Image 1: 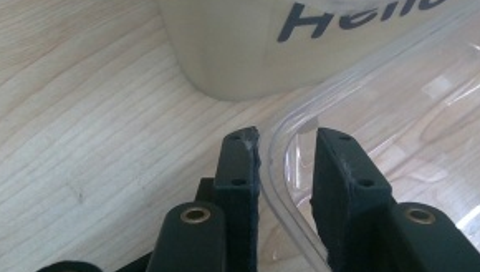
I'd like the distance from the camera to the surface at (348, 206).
7.7 cm.
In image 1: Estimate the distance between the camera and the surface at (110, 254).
13.8 cm.
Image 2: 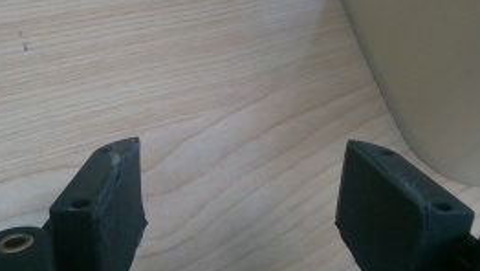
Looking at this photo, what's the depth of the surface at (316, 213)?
13.9 cm.
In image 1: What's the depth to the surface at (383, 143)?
16.2 cm.
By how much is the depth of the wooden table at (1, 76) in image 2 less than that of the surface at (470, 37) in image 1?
3.9 cm.
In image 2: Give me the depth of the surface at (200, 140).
14.7 cm.
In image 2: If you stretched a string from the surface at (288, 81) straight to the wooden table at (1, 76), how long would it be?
11.5 cm.
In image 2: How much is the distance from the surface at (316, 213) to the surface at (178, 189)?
4.8 cm.
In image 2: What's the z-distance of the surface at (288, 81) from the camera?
17.1 cm.
